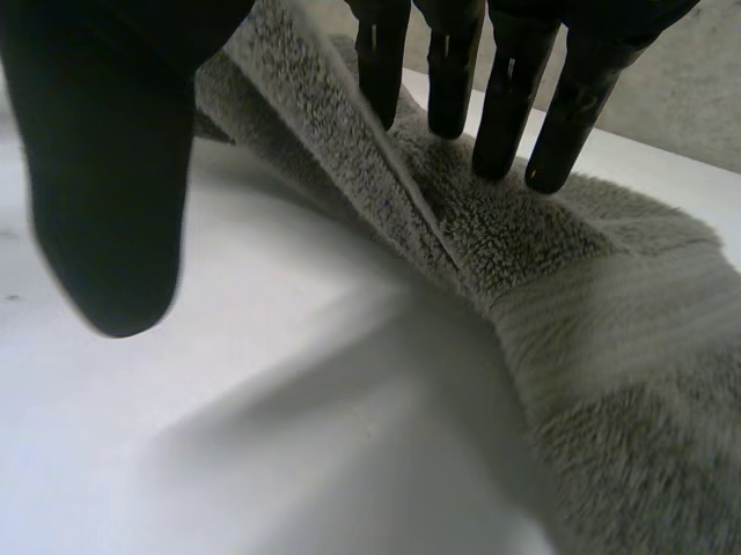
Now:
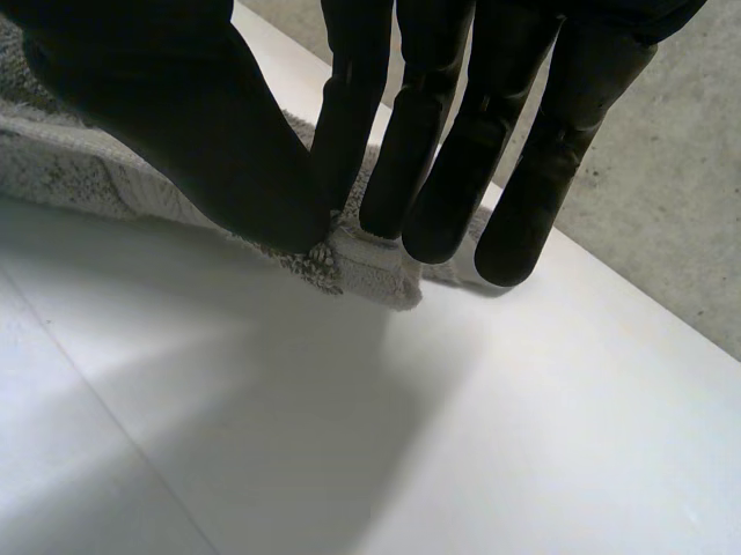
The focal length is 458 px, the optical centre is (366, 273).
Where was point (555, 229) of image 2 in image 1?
[734, 174]
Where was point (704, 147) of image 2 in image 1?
out of view
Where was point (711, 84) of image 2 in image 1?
out of view
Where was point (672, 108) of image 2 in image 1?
out of view
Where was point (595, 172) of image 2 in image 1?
out of view
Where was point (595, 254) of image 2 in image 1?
out of view
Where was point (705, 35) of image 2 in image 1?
out of view
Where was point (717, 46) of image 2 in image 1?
out of view
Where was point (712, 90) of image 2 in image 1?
out of view
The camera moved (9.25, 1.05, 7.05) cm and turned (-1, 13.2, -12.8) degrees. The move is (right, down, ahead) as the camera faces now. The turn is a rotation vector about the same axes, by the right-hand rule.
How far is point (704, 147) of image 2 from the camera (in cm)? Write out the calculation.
In image 1: out of view, so can't triangulate
Depth by eye ~ 47.4 cm
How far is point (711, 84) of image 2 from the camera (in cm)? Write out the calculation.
In image 1: out of view, so can't triangulate
Depth by eye ~ 46.0 cm
